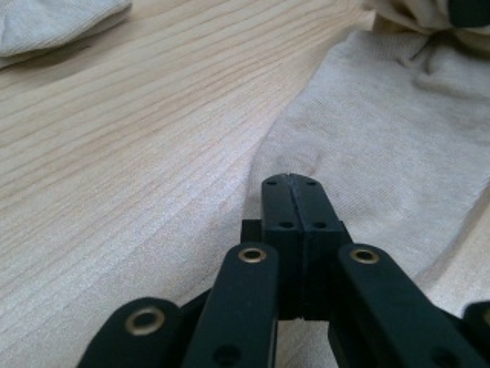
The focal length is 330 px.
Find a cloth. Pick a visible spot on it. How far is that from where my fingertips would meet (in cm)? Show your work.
Where the fingertips would meet: at (284, 206), depth ≈ 11.4 cm
Cloth: at (398, 126), depth ≈ 13.1 cm
Forward = object depth - fingertip depth = 13.1 - 11.4 = 1.7 cm
Right of the fingertips ≈ 4.7 cm
Down from the fingertips ≈ -3.0 cm
Total distance = √(forward² + right² + down²) = √(1.7² + 4.7² + (-3.0)²) = 5.8 cm
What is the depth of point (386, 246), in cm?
9.8
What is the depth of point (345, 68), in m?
0.156
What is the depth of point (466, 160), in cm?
12.7
